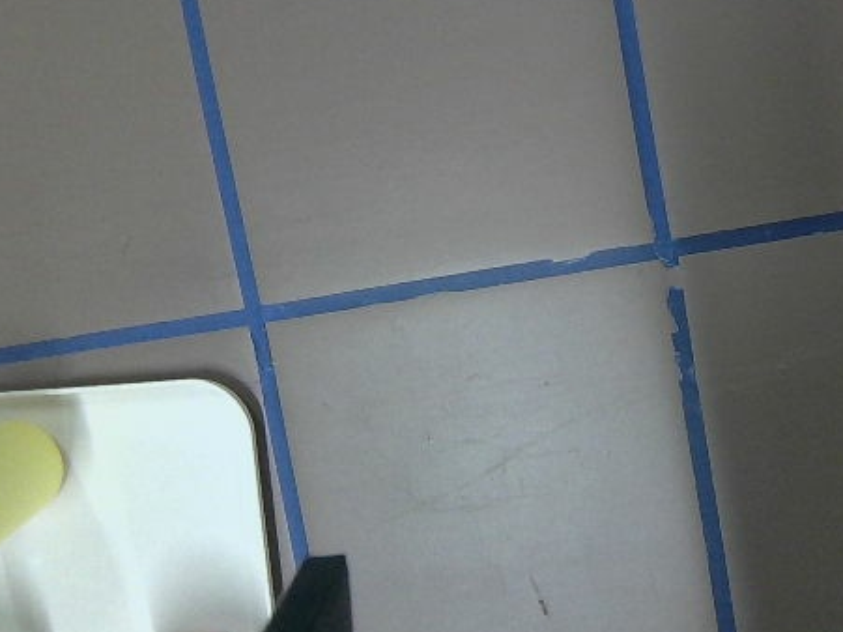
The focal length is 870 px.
Along the approach direction, how far is the IKEA cup at (0, 470) past the fingertips?
A: 142 millimeters B: 300 millimeters
Answer:
B
How far is the IKEA cup at (0, 470) laterally from where the fingertips are?
A: left 311 millimeters B: right 311 millimeters
Answer:
A
